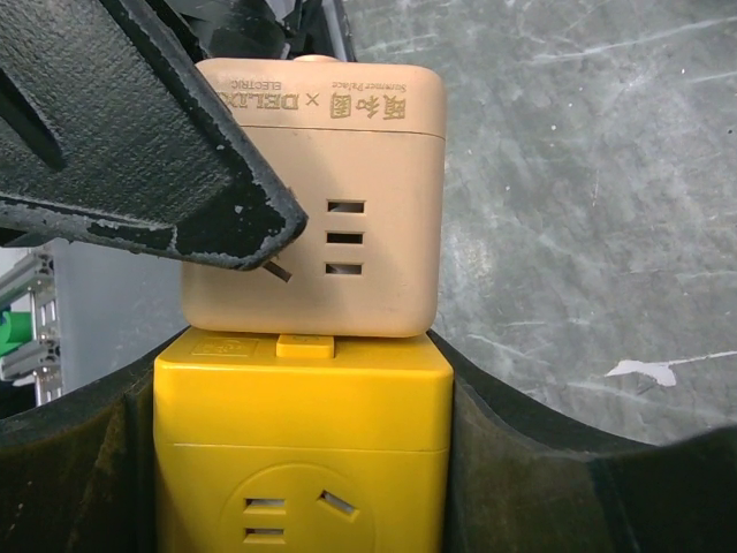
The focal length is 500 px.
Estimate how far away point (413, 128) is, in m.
0.096
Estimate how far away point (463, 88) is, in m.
0.344
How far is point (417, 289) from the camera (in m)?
0.100
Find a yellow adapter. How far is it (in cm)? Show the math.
Pixel: (302, 419)
Edge pixels: (154, 440), (448, 440)
Apparent size = 448 - 154 = 294 px
Physical size ≈ 5.6 cm
Depth = focal length * physical size / apparent size = 500 * 5.6 / 294 = 9.5 cm
